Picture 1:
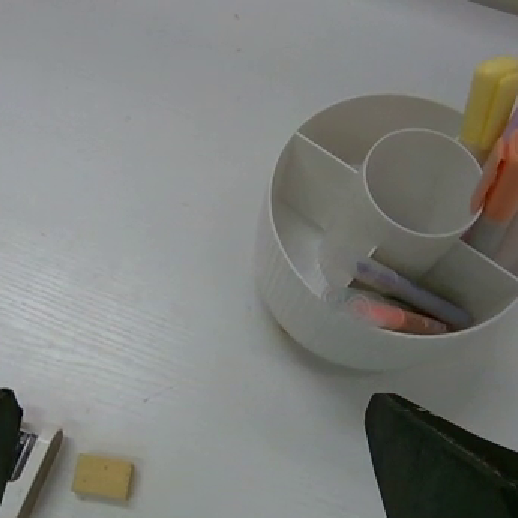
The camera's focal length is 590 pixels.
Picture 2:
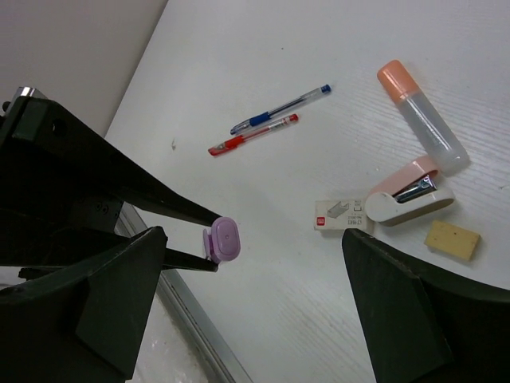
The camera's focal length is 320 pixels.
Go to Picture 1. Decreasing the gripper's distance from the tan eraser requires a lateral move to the left.
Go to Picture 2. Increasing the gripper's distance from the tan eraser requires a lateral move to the left.
